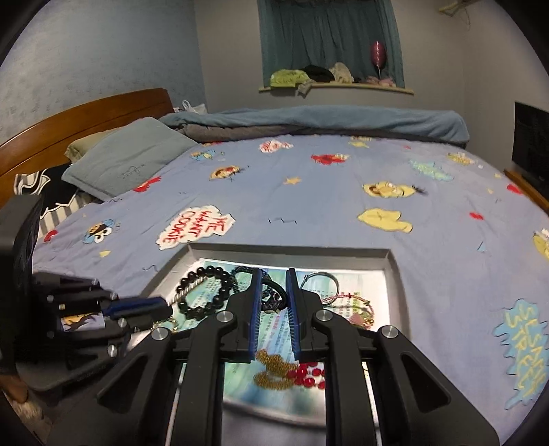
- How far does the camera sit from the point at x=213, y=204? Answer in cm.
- Approximately 47.4 cm.
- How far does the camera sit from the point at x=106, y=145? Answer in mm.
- Approximately 716 mm.
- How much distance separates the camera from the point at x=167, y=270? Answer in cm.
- Approximately 27.5 cm.
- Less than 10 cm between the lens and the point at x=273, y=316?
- No.
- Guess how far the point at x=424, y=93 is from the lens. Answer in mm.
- Approximately 1399 mm.
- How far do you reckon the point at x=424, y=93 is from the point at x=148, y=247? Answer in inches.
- Approximately 98.1 in.
